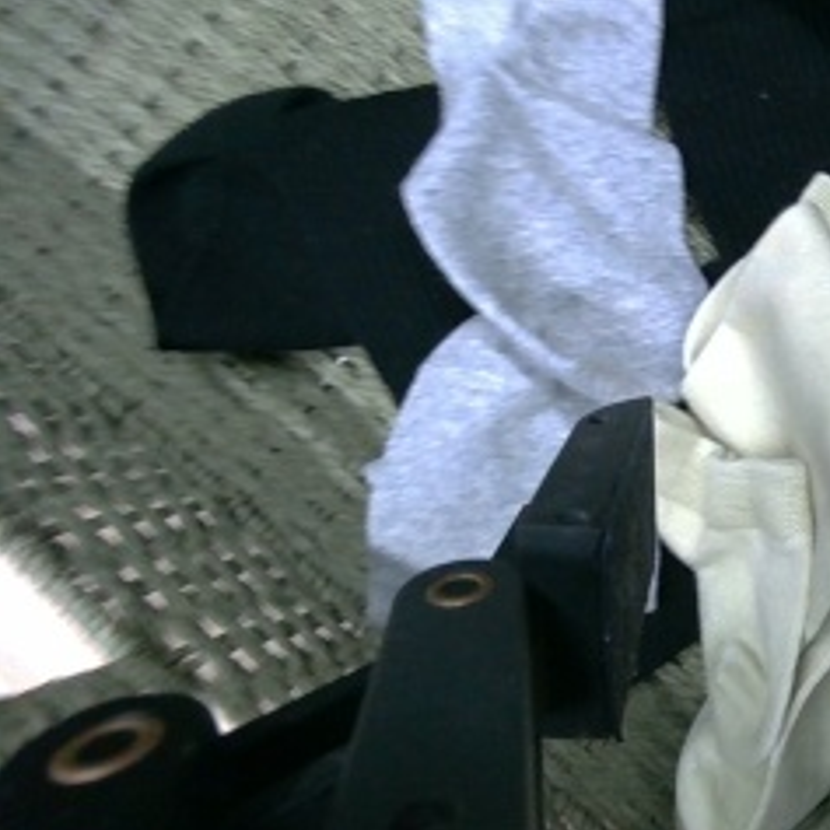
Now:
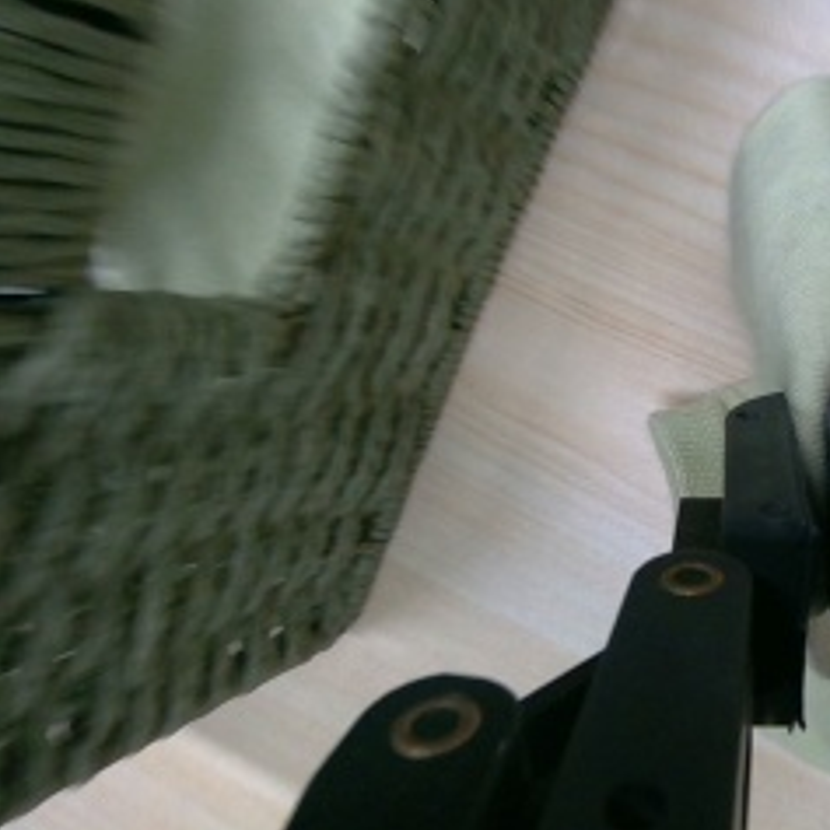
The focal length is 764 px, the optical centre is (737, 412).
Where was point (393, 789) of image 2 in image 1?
on the gripper
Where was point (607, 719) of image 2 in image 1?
on the gripper
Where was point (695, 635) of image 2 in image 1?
on the gripper
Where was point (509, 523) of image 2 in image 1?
out of view
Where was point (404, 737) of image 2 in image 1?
on the gripper
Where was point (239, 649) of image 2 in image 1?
out of view
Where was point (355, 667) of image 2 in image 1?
out of view
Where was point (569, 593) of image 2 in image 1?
out of view
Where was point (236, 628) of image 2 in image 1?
out of view
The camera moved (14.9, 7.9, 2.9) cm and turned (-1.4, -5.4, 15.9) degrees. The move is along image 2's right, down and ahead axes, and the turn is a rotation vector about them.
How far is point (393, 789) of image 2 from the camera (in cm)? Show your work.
In image 1: it moves with the camera, so can't triangulate
Depth ≈ 5.0 cm
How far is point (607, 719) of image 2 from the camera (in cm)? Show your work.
In image 1: it moves with the camera, so can't triangulate
Depth ≈ 5.6 cm
